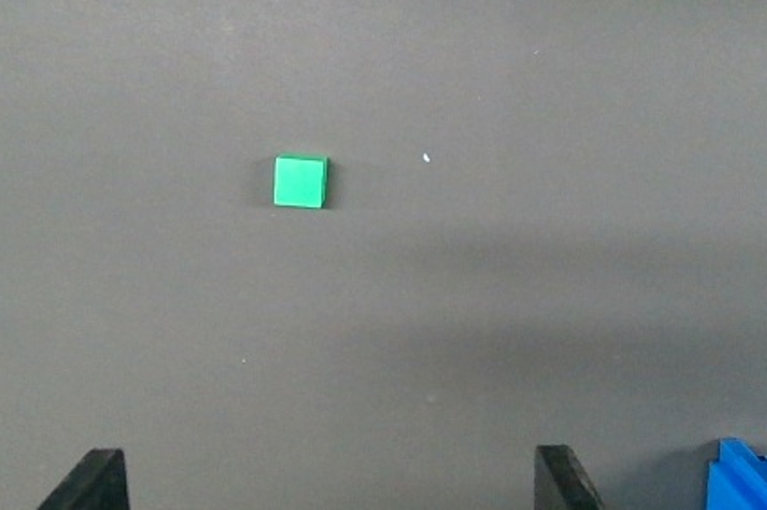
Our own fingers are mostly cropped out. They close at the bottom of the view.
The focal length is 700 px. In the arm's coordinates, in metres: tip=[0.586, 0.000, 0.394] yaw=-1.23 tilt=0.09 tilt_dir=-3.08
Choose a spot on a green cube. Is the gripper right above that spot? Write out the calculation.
Green cube: at (302, 175)
Going straight down, the gripper lands at: (377, 219)
Gap right in the image ≈ -0.056 m
Gap up in the image ≈ 0.038 m
Image right, in the arm's axes = (cos(yaw), sin(yaw)) = (cos(-1.23), sin(-1.23)) = (0.334, -0.942)
Image up, in the arm's axes = (-sin(yaw), cos(yaw)) = (0.942, 0.334)
Move = gap right · image right + gap up · image up = -0.056 · (0.334, -0.942) + 0.038 · (0.942, 0.334) = (0.017, 0.065) m
New position = tip + move = (0.586, 0.000) + (0.017, 0.065) = (0.603, 0.065) m
Distance to move = √(0.017² + 0.065²) = 0.067 m
Lined up (within 0.02 m)? 0.067 ≥ 0.02, so no
